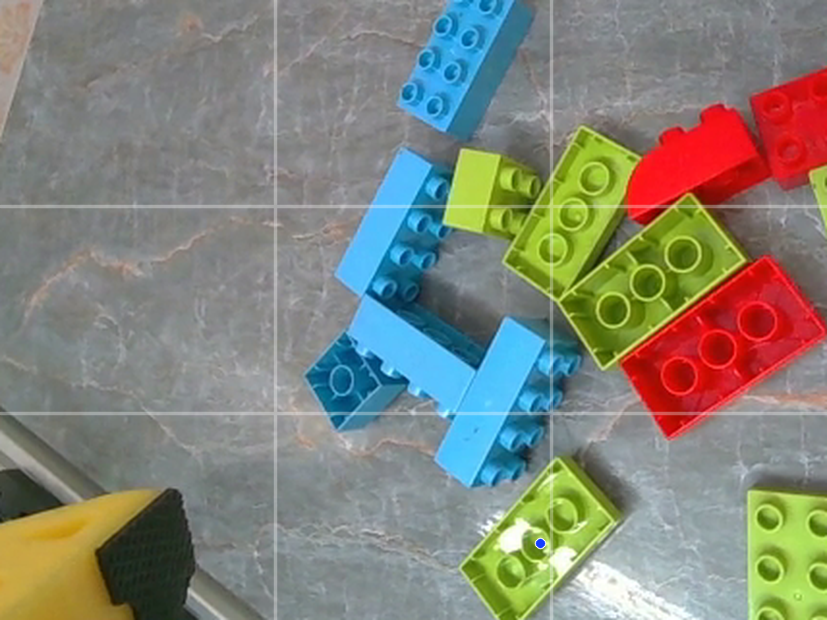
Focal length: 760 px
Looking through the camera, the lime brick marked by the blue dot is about 0.289m away.
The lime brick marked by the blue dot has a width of 0.033m.
